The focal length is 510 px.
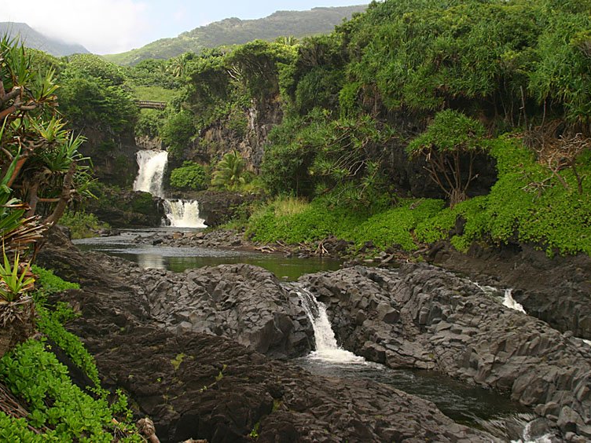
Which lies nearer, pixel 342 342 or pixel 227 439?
pixel 227 439

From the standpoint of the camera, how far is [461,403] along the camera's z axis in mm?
9408

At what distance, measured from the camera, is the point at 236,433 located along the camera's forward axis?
20.6 feet

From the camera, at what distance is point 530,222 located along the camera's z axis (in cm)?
1818

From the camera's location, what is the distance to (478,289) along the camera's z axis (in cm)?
1414

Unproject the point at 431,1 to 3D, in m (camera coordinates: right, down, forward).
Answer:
(8.48, -13.67, 31.60)

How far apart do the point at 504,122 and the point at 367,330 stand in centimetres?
1546

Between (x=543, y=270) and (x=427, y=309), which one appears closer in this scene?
(x=427, y=309)

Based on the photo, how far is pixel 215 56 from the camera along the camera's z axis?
52.4 metres

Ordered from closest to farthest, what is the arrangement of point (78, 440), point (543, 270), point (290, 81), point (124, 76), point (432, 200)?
point (78, 440)
point (543, 270)
point (432, 200)
point (290, 81)
point (124, 76)

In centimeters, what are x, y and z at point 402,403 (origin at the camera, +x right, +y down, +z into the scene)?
(166, 281, 785)

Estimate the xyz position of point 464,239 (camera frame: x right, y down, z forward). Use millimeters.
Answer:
(7106, 775, 21319)

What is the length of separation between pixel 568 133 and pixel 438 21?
9.58 meters

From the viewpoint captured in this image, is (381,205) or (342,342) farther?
(381,205)

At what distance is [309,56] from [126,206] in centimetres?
1760

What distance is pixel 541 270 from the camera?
1674cm

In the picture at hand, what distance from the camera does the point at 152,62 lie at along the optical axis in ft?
253

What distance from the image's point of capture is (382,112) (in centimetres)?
2933

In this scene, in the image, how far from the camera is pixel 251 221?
30711mm

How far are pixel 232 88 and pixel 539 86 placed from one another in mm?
32787

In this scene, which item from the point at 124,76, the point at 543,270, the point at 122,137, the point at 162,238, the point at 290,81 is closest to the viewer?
the point at 543,270

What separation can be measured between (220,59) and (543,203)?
35295 millimetres

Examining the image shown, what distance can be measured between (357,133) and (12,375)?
24745 millimetres
